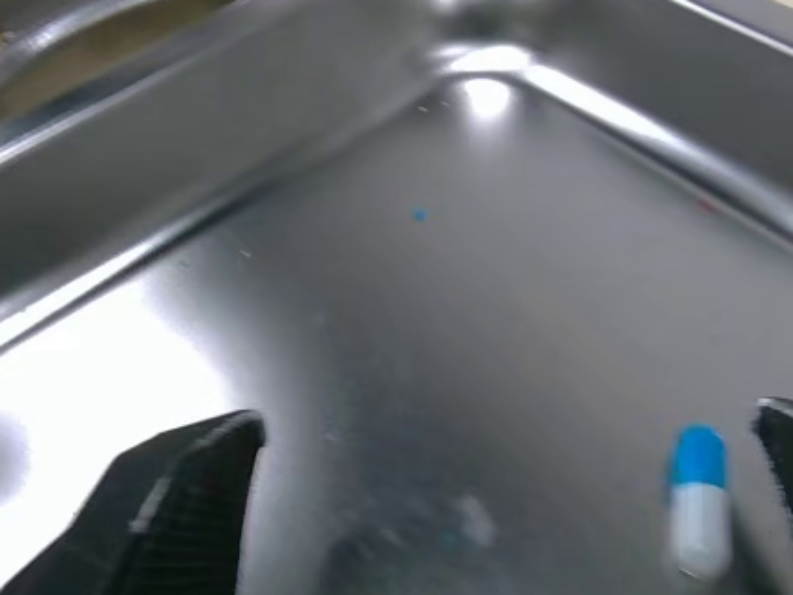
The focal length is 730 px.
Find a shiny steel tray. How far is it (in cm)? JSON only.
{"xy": [496, 212], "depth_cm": 15.0}
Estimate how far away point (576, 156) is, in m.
0.157
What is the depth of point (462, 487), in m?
0.114
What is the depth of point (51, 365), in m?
0.137
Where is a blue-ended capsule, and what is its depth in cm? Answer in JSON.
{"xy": [698, 502], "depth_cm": 10.6}
